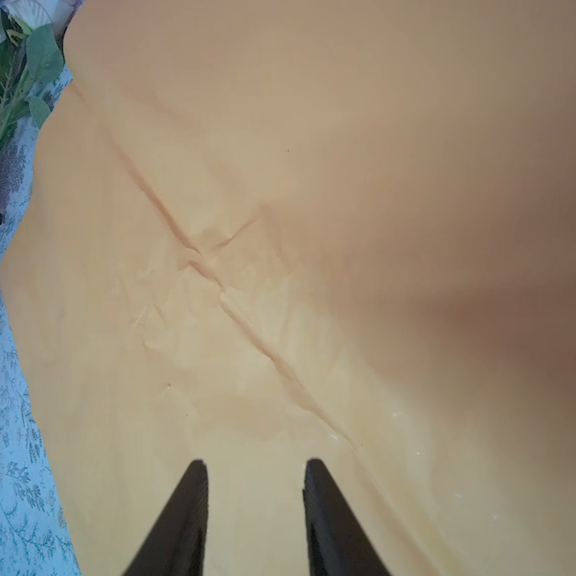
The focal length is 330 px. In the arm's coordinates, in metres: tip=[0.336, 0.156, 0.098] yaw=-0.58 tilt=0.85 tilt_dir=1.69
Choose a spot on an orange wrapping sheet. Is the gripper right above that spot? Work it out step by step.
Orange wrapping sheet: at (375, 245)
Spot straight below the gripper: (354, 422)
Error right in the image ~ 0.015 m
Error up in the image ~ 0.079 m
Image right, in the arm's axes = (cos(yaw), sin(yaw)) = (cos(-0.58), sin(-0.58)) = (0.836, -0.548)
Image up, in the arm's axes = (-sin(yaw), cos(yaw)) = (0.548, 0.836)
Move = error right * image right + error up * image up = 0.015 * (0.836, -0.548) + 0.079 * (0.548, 0.836) = (0.056, 0.058) m
New position = tip + move = (0.336, 0.156) + (0.056, 0.058) = (0.392, 0.214) m
Length of the move = sqrt(0.056**2 + 0.058**2) = 0.081 m
Lined up (within 0.02 m)? 0.081 >= 0.02, so no
